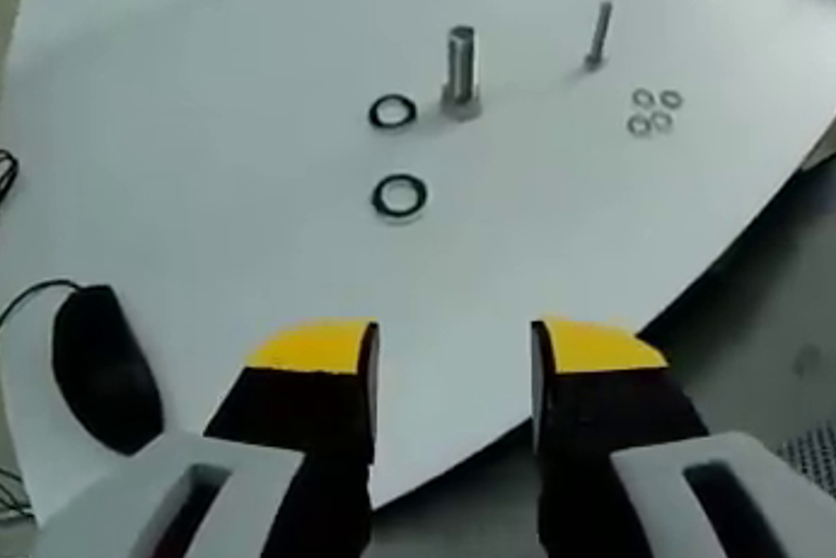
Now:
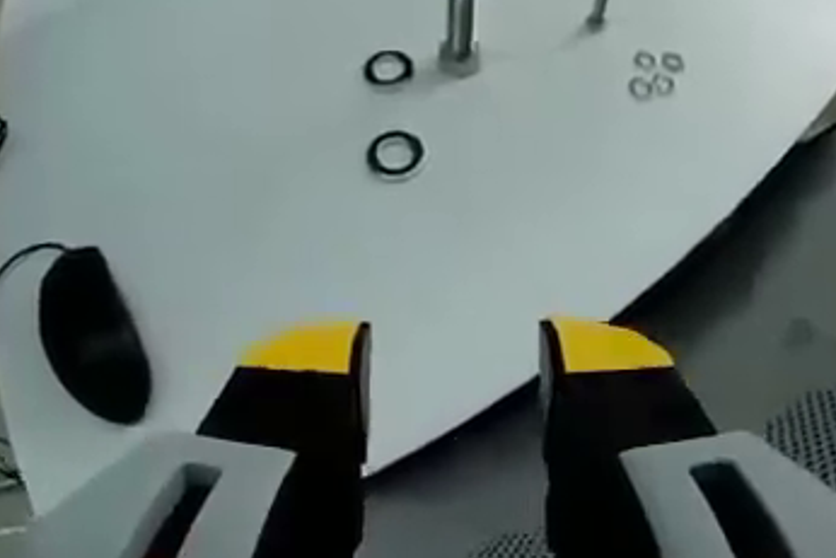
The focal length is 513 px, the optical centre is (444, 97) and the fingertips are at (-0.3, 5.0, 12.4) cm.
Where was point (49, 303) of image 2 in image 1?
[62, 338]
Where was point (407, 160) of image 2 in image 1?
[411, 202]
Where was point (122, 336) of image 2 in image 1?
[134, 370]
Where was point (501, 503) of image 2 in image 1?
[509, 541]
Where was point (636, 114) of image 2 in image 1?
[635, 151]
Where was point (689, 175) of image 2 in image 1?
[690, 208]
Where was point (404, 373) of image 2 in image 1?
[411, 409]
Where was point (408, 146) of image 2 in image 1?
[413, 189]
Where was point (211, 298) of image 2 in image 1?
[222, 334]
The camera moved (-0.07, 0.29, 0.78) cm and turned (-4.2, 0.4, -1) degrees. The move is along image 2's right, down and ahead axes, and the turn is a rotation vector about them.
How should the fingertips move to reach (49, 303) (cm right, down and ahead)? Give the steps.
In image 1: (62, 338)
Lens distortion: too large to triangulate
Estimated depth ~ 21.7 cm
Right of the camera ~ -23.3 cm
Down from the camera ~ 12.2 cm
Offset = (right, down, depth) - fingertips = (-23.3, 12.2, 21.7) - (-0.3, 5.0, 12.4) = (-23.0, 7.2, 9.3) cm
Between the fingers? no
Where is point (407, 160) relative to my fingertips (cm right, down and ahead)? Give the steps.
In image 1: (411, 202)
Lens distortion: small
With the camera's turn undone = (411, 202) rotated by (4.2, -0.4, 1) degrees = (406, 163)
Parallax in y = 163 - 160 = 3 px, too small to triangulate
Estimated depth ~ 31.7 cm
Right of the camera = (x - centre x) * depth / focal length = (407 - 444) * 31.7 / 513 = -2.3 cm
Down from the camera = (y - centre y) * depth / focal length = (160 - 97) * 31.7 / 513 = 3.9 cm
Offset = (right, down, depth) - fingertips = (-2.3, 3.9, 31.7) - (-0.3, 5.0, 12.4) = (-2.0, -1.1, 19.3) cm
Between the fingers? no
